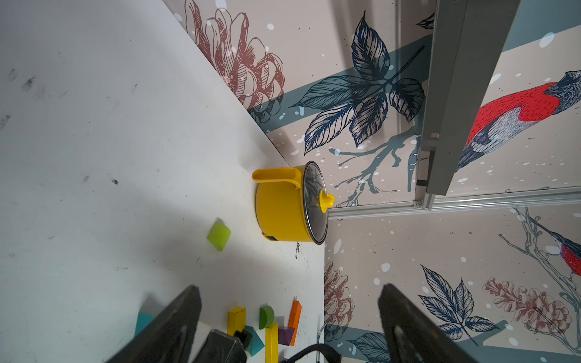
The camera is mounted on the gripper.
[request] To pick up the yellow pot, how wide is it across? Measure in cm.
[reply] around 17.1 centimetres
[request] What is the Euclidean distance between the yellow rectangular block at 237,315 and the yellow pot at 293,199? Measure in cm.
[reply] around 20.7 centimetres
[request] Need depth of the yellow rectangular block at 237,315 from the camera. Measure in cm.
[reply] around 33.8 centimetres
